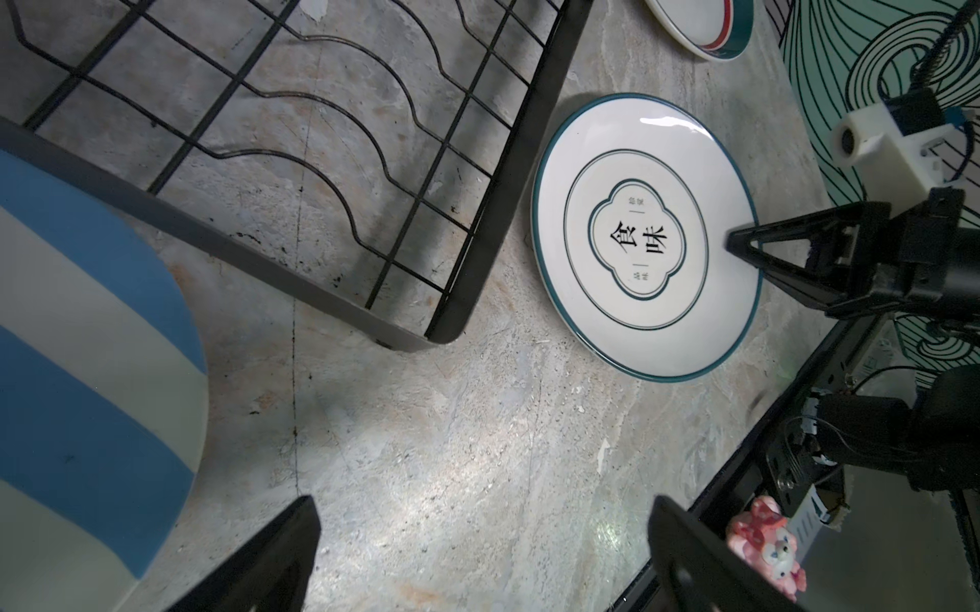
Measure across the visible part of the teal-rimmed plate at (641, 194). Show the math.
Actual size ≈ 20.1 cm
Edges: (633, 94), (657, 380)
Size in the image = sqrt((657 - 633)^2 + (380 - 94)^2) = 287 px
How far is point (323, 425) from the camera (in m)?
0.17
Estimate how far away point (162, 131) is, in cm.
15.1
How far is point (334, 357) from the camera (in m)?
0.17
